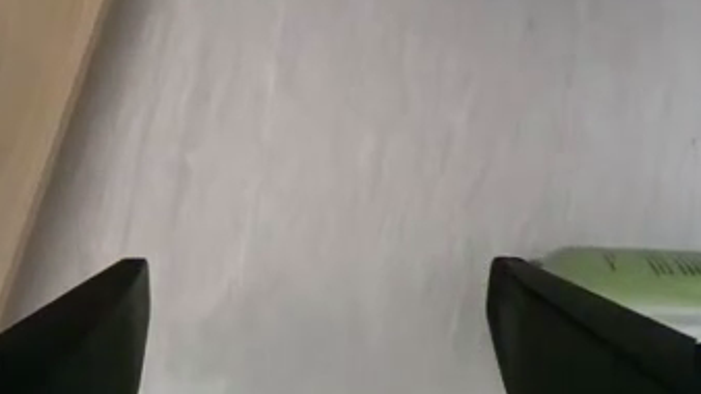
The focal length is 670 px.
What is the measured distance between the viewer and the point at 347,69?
0.357m

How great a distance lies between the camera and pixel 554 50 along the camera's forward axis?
375 millimetres

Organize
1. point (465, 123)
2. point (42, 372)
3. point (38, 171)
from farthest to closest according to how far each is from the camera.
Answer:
1. point (465, 123)
2. point (38, 171)
3. point (42, 372)

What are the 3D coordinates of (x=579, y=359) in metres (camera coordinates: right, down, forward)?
(0.027, 0.019, 0.085)

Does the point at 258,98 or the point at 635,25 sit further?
the point at 635,25

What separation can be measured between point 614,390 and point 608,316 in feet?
0.039

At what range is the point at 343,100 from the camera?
0.354 m

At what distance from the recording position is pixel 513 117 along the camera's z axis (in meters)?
0.366

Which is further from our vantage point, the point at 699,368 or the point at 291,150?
the point at 291,150

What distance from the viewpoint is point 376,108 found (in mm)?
356

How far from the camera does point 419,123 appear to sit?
35.8 centimetres

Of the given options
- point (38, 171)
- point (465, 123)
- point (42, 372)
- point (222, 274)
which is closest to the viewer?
point (42, 372)

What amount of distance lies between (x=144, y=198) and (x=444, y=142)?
158mm

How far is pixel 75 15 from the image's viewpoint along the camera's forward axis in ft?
0.969

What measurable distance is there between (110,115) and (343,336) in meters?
0.163

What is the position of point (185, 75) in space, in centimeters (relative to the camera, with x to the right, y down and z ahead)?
(-8.7, -6.4, 34.3)

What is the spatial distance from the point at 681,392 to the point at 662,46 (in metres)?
0.356

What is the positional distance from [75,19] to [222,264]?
0.451 feet

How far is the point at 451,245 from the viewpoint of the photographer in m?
0.350

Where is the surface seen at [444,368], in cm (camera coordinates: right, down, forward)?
(4.4, 8.3, 34.0)

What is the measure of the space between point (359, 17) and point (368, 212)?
0.346 ft

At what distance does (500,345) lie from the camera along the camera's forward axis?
106mm

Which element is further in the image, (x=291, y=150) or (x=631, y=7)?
(x=631, y=7)
